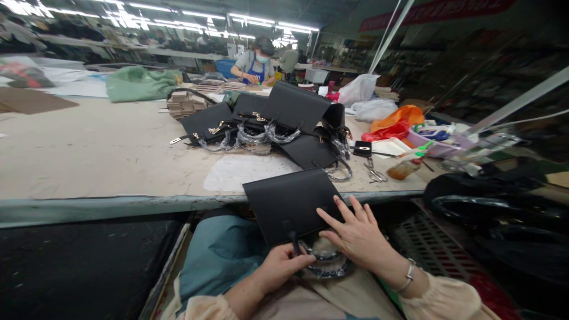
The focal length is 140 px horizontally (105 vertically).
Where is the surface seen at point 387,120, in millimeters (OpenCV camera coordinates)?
(614, -331, 785)

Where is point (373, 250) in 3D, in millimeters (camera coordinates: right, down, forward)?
(162, 199, 239)

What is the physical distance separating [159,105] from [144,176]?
28.65 inches

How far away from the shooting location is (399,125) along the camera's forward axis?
0.743 metres

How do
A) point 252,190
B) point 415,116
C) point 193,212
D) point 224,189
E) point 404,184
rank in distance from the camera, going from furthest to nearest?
point 415,116 > point 404,184 > point 193,212 > point 224,189 > point 252,190

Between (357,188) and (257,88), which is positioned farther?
(257,88)

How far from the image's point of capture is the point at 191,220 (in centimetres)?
46.6

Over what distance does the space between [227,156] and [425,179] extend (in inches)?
33.42

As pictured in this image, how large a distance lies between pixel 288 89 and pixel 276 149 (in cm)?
29.7

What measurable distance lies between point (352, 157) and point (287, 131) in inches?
13.63

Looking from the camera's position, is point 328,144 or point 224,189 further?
point 328,144

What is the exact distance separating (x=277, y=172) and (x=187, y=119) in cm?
50.4

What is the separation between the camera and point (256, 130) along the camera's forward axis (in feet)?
2.049

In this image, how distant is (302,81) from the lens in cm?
449.7

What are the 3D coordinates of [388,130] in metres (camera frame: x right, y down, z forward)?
(0.601, -0.245, 0.764)

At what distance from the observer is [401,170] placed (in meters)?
0.526

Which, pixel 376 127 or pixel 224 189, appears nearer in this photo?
pixel 224 189

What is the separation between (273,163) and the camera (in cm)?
54.9

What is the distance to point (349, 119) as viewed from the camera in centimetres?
102.5

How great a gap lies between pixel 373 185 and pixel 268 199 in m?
0.415

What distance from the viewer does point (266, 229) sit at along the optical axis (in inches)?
11.75

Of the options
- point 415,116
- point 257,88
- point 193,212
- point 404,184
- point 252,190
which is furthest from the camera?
point 257,88

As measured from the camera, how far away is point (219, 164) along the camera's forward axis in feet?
1.680
